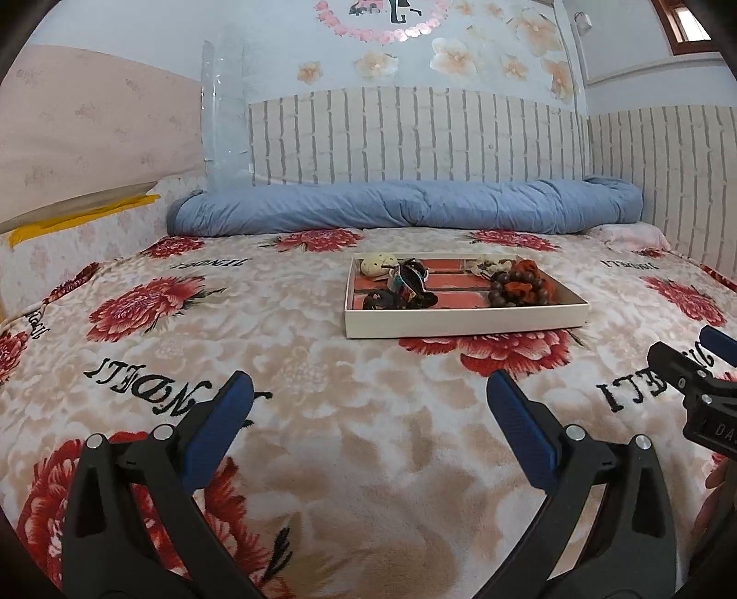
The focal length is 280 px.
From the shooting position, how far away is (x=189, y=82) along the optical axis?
2.874 feet

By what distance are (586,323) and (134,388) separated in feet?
1.878

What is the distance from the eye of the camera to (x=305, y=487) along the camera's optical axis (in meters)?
0.148

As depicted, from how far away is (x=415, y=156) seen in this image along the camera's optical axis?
47.69 inches

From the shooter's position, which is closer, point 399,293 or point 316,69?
point 399,293

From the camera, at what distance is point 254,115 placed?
114.4 cm

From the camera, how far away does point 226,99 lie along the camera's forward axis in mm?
1087

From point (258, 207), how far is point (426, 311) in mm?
824

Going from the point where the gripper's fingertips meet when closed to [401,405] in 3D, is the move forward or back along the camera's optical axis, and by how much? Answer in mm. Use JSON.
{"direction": "forward", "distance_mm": 92}

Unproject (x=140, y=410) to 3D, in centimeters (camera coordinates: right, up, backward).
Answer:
(-21.2, -10.9, -18.4)

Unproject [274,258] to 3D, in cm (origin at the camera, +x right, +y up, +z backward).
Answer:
(-21.3, 7.9, -62.0)

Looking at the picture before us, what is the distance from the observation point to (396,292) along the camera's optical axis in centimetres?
38.0

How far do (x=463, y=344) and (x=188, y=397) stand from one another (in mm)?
289

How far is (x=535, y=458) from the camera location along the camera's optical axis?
64 mm

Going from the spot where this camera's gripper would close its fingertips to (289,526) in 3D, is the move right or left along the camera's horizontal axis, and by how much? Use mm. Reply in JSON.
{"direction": "left", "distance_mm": 45}

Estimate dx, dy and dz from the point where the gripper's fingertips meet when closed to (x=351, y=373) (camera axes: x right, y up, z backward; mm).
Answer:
(-15, -41, -132)

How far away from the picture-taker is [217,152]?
119.7 cm

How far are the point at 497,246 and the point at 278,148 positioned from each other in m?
1.109

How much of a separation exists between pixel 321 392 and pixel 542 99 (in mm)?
1647

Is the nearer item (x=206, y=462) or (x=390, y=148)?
(x=206, y=462)

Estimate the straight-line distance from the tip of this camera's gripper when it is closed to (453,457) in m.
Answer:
0.106

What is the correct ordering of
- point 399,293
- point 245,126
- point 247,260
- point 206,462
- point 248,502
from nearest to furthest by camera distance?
point 206,462, point 248,502, point 399,293, point 247,260, point 245,126

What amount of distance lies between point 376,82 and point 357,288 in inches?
46.00

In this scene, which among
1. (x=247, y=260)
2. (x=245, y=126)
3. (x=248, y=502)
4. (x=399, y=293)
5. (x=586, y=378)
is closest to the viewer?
(x=248, y=502)

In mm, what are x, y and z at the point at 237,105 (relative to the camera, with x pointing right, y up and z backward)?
(-664, 956, -1108)

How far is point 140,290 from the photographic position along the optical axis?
0.474 m

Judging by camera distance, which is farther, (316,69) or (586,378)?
(316,69)
